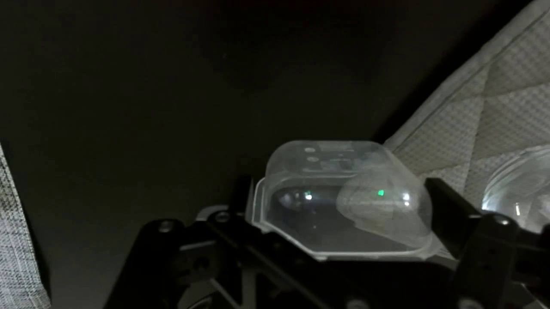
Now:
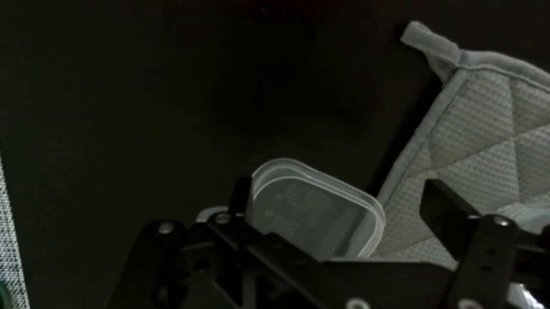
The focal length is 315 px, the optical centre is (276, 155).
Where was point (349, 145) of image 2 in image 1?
[396, 54]
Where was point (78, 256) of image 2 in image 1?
[64, 139]
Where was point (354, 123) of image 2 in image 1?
[411, 27]
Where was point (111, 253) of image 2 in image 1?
[101, 141]
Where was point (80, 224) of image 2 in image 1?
[64, 103]
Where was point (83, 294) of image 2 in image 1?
[71, 177]
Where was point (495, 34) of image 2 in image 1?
out of view
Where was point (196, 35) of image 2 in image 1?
out of view
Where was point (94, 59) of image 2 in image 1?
out of view
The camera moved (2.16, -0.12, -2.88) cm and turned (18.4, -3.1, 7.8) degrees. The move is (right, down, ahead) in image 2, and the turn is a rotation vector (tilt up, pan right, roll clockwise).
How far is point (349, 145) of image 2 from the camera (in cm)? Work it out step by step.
In image 1: (396, 54)
Lens distortion: small
Without the rotation = (396, 54) rotated by (-18.4, 3.1, -7.8) degrees = (401, 141)
Disparity in x = 401 − 349 = 52 px
Pixels from centre = 401 − 276 = 125 px
Depth = (focal length × move right − pixels from centre × move ahead) ÷ disparity = (315 × 2.16 − 125 × (-2.88)) ÷ 52 = (680.4 − (-360)) ÷ 52 = 1040.4 ÷ 52 = 20.0 cm
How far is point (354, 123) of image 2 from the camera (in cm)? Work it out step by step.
In image 1: (411, 27)
Lens distortion: small
Without the rotation = (411, 27) rotated by (-18.4, 3.1, -7.8) degrees = (409, 116)
Disparity in x = 409 − 354 = 55 px
Pixels from centre = 409 − 276 = 133 px
Depth = (focal length × move right − pixels from centre × move ahead) ÷ disparity = (315 × 2.16 − 133 × (-2.88)) ÷ 55 = (680.4 − (-383.04)) ÷ 55 = 1063.44 ÷ 55 = 19.3 cm
